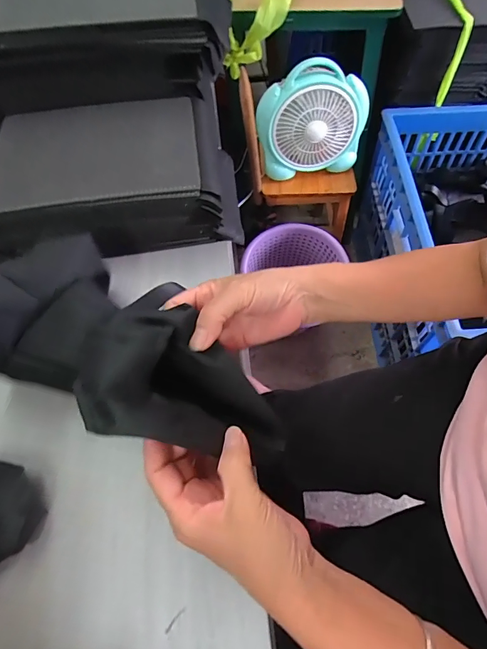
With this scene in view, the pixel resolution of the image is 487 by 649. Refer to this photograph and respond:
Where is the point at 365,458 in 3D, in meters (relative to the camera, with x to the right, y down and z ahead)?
(0.151, 0.162, 0.488)

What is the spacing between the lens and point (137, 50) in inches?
15.90

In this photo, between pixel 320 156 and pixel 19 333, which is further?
pixel 320 156

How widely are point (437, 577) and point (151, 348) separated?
1.292ft

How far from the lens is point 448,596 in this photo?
41.5 centimetres

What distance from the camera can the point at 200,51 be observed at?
0.405m

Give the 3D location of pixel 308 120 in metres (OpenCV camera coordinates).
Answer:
(0.137, -0.428, 0.768)

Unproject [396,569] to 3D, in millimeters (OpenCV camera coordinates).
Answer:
(167, 261, 438)

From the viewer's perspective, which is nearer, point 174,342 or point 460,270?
point 174,342

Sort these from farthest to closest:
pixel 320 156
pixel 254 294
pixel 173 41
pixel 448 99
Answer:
pixel 448 99
pixel 320 156
pixel 173 41
pixel 254 294

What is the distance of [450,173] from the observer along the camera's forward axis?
993mm

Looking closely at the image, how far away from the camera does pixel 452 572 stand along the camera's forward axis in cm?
42.5

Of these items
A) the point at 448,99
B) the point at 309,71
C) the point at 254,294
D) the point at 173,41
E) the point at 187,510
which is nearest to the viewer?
the point at 187,510

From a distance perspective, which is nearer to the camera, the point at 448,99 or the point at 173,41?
the point at 173,41

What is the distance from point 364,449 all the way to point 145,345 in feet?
1.084

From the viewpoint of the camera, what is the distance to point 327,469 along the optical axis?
501mm

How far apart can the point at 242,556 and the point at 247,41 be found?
0.835 meters

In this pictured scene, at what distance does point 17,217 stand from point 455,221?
3.062 feet

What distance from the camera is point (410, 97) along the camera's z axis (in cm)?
92.5

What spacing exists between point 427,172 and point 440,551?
0.937 m

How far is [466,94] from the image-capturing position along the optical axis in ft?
3.049

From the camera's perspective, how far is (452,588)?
41.8cm

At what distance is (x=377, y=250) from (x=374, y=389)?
69.4cm
